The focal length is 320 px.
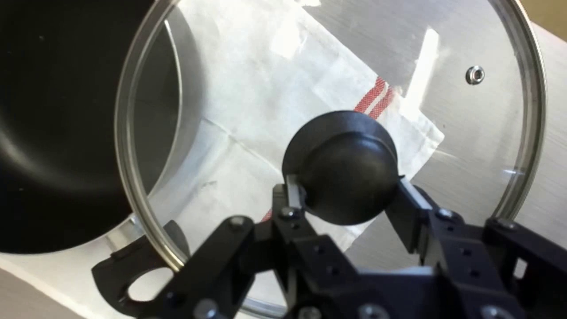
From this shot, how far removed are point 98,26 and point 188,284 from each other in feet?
0.997

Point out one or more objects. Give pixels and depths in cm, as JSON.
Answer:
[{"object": "pot", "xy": [66, 133], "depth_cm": 32.4}]

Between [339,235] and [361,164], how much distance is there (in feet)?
0.697

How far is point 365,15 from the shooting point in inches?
11.44

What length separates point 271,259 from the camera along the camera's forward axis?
0.119 meters

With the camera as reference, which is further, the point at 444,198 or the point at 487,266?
the point at 444,198

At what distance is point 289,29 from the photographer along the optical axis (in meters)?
0.293

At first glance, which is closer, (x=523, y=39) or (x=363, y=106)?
(x=523, y=39)

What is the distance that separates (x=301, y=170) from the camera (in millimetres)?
150

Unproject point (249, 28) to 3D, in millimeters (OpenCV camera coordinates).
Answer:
(-31, -119, 292)

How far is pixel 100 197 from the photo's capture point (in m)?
0.323

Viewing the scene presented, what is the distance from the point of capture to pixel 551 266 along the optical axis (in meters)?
0.098

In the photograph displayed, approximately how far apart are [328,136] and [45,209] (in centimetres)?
30.4

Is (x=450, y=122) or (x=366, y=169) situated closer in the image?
(x=366, y=169)

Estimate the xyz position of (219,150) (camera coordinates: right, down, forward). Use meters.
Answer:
(-0.064, -0.010, 0.319)

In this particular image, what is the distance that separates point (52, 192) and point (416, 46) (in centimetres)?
37.9

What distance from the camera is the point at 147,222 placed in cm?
19.6

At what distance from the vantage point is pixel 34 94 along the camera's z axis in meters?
0.317
